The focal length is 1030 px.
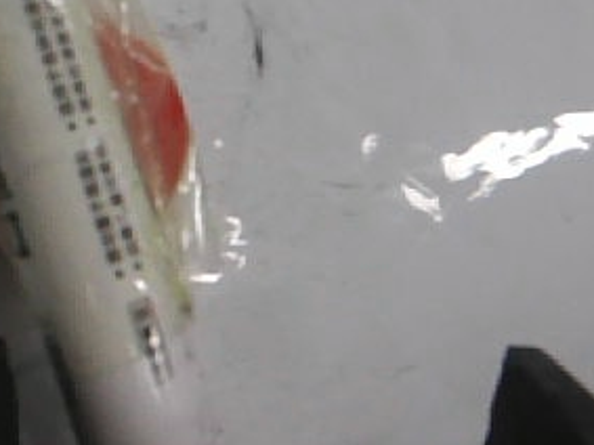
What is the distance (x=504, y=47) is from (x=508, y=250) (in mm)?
34

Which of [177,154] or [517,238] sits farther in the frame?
[517,238]

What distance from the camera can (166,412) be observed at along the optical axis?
12.2cm

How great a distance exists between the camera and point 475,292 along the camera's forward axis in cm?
16.9

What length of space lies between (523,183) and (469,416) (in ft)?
0.13

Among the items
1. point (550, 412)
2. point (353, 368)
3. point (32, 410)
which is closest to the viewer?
point (550, 412)

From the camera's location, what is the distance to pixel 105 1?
0.457 ft

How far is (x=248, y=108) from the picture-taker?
5.90 inches

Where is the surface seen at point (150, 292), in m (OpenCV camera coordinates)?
(-0.017, 0.008, 0.121)

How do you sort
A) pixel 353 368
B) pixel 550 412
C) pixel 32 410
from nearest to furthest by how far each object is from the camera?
pixel 550 412, pixel 32 410, pixel 353 368

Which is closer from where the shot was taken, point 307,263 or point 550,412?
point 550,412

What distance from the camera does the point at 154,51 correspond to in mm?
141

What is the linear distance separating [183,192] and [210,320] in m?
0.02

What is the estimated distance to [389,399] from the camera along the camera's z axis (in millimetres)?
163

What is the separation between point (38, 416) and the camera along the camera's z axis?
137 millimetres

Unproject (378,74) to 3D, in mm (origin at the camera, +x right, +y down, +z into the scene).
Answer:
(13, -23, 160)

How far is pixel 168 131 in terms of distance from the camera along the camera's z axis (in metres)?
0.14

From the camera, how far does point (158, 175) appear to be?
0.13 m

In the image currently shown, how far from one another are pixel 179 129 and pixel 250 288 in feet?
0.09

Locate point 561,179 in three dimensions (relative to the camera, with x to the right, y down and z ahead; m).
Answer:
(0.045, -0.007, 0.177)

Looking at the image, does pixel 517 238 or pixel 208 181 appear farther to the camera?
pixel 517 238

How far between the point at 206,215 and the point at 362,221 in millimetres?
26

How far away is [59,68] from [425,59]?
0.224 feet
